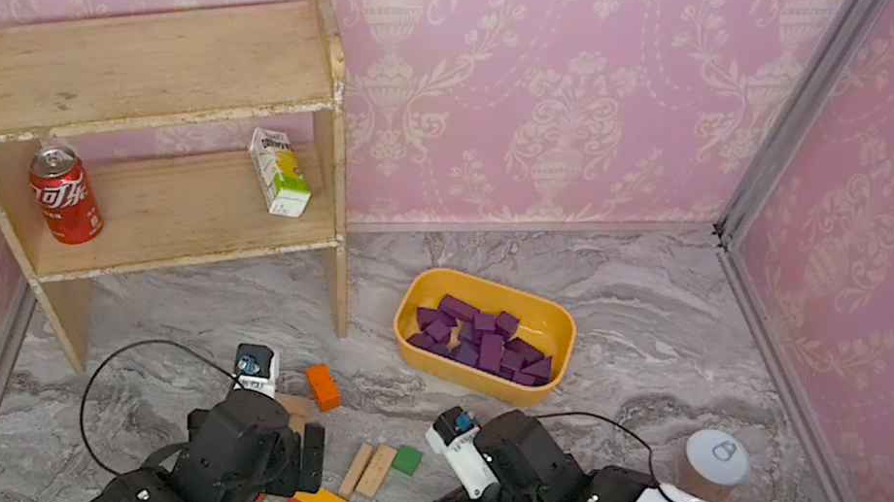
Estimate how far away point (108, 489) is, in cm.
56.7
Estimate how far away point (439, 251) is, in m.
1.205
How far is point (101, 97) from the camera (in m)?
0.759
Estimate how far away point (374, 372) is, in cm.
105.3
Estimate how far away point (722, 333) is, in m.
1.095
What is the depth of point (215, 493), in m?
0.574
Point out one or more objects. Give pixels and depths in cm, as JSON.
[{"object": "red cola can", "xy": [60, 185], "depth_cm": 83.9}, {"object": "wooden two-tier shelf", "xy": [125, 144], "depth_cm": 113.3}, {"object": "orange wooden brick", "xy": [327, 397], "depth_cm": 99.9}, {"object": "white green juice carton", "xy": [285, 190], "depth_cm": 90.6}]
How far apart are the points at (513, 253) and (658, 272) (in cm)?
23.4
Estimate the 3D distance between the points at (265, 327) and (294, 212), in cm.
23.9
